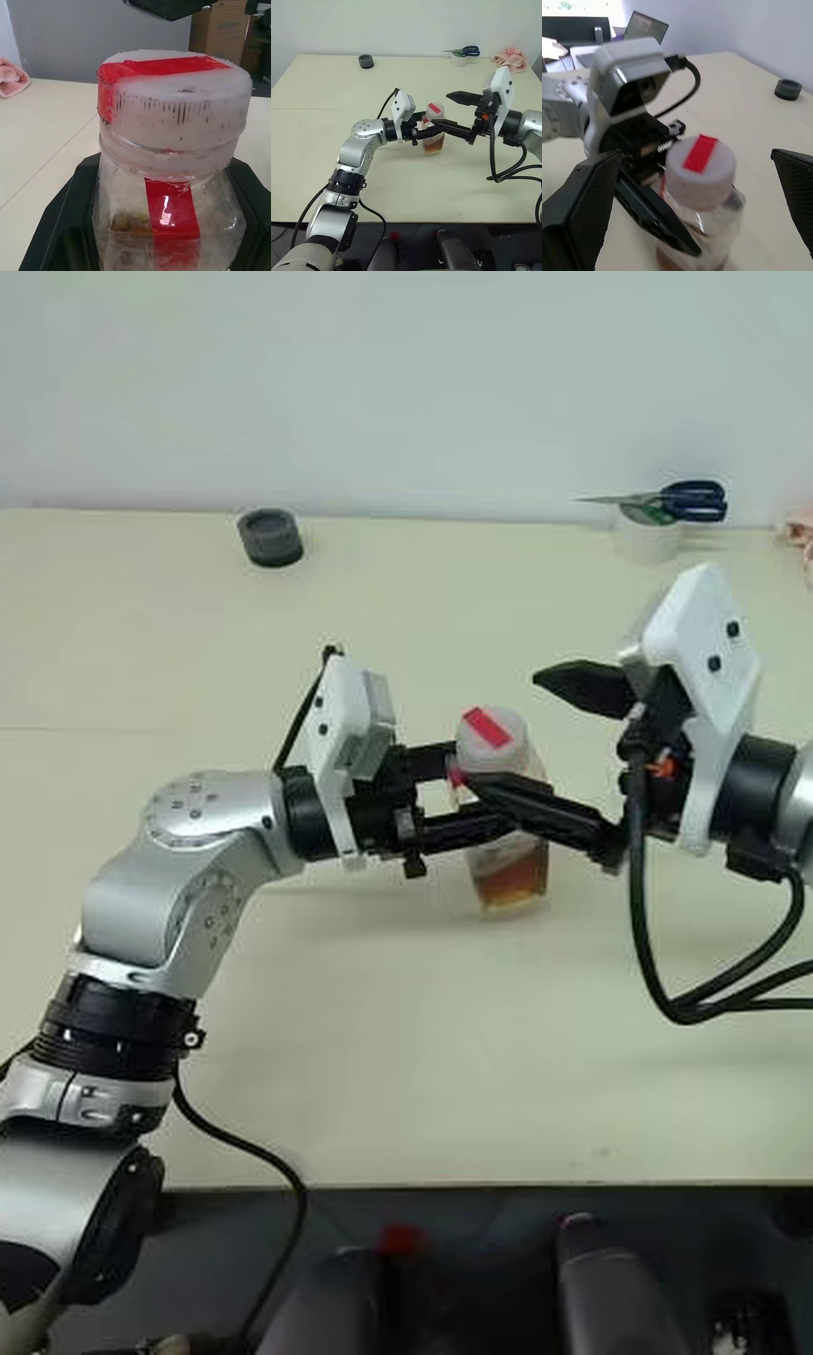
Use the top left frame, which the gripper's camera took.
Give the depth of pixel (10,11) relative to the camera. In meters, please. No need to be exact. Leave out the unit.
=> 0.69
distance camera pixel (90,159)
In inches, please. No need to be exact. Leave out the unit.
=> 3
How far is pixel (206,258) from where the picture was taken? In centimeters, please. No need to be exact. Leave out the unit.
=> 6
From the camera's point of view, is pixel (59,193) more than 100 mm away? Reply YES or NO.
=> NO
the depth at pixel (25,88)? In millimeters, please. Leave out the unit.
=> 619
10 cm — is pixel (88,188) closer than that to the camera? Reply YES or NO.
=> YES
